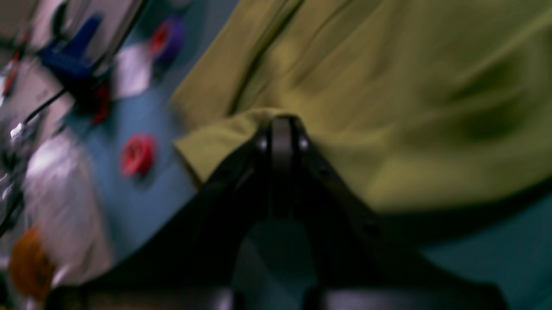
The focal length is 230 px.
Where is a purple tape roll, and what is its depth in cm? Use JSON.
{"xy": [167, 40], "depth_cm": 29.0}
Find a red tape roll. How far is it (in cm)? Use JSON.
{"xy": [136, 154], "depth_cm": 28.7}
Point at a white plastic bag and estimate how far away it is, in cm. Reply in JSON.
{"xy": [62, 207], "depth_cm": 26.8}
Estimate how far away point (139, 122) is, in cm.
31.5
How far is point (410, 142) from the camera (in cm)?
13.2
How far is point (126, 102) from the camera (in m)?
0.341
